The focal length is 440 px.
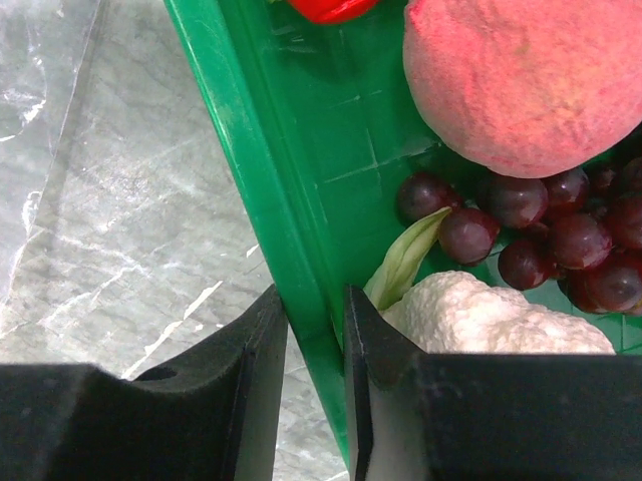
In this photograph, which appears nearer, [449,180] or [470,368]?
[470,368]

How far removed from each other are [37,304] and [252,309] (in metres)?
0.123

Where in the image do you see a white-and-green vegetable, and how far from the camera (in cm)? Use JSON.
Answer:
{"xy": [493, 316], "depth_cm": 13.3}

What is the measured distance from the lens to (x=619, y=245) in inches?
5.77

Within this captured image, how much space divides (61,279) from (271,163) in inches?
4.80

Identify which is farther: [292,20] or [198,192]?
[198,192]

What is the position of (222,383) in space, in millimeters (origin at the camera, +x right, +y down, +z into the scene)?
(-15, 22, 67)

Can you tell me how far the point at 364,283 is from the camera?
188 millimetres

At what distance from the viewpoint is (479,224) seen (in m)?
0.155

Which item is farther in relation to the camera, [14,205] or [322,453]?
[322,453]

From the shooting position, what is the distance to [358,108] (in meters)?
0.164

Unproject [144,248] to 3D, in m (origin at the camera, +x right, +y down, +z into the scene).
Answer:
(-0.073, 0.003, 0.181)

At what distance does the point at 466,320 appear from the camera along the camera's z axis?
0.133m

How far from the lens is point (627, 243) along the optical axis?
0.469ft

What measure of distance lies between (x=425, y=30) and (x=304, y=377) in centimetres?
16.2

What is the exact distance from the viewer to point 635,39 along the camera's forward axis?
97mm

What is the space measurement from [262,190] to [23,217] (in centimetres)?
11.5

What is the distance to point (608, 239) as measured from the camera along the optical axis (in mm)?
145
